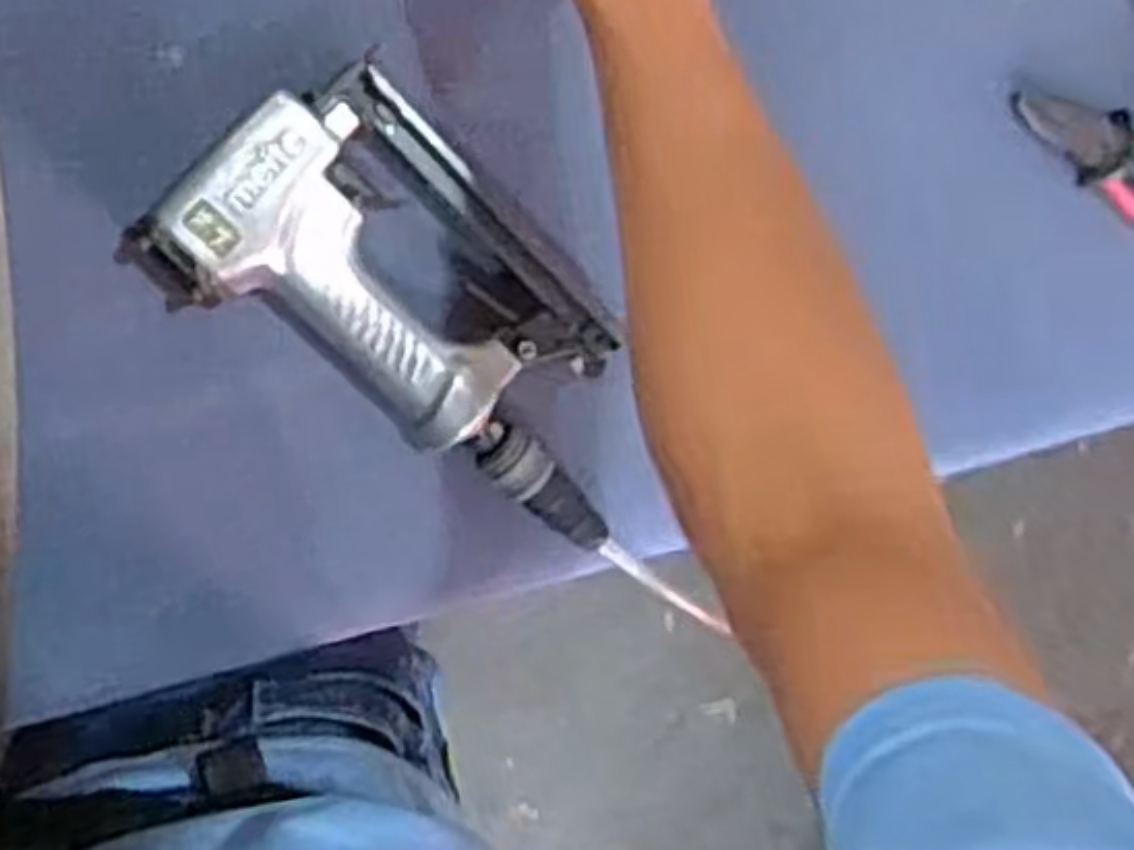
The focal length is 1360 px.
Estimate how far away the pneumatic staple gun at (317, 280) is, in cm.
61.6
